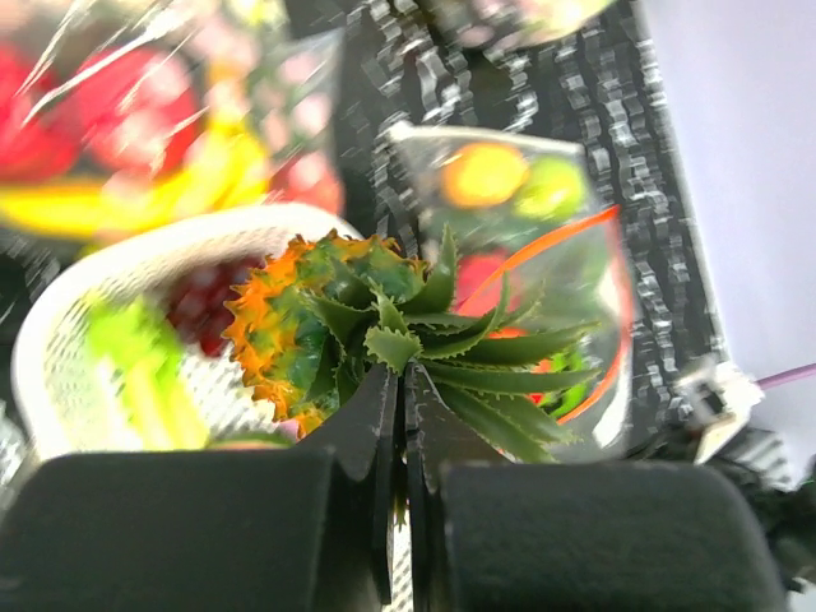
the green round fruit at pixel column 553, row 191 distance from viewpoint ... 20.2 inches
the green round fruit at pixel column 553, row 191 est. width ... 2.5 inches
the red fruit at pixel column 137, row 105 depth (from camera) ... 11.7 inches
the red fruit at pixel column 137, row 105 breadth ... 2.7 inches
